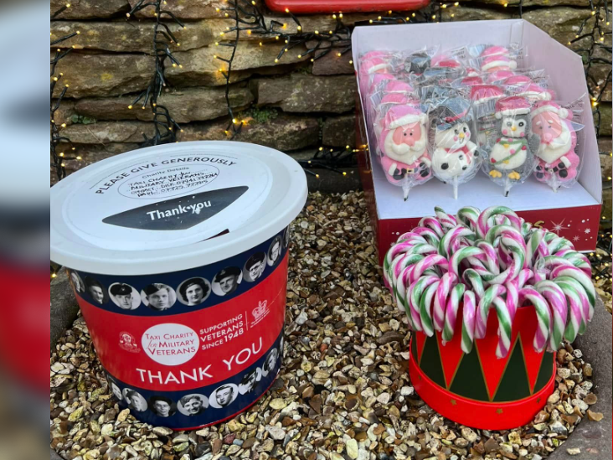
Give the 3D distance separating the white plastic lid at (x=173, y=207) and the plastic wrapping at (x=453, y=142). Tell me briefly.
The distance is about 31.5 centimeters.

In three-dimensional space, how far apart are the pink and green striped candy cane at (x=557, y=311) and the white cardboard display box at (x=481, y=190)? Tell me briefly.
Somewhere around 26.3 centimeters.

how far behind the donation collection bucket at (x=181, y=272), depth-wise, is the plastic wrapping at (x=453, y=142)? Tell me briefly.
My estimate is 18.8 centimeters.

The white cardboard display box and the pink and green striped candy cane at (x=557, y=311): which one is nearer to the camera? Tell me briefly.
I'd say the pink and green striped candy cane.

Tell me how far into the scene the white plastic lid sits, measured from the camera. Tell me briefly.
Roughly 67.6 centimeters from the viewpoint.

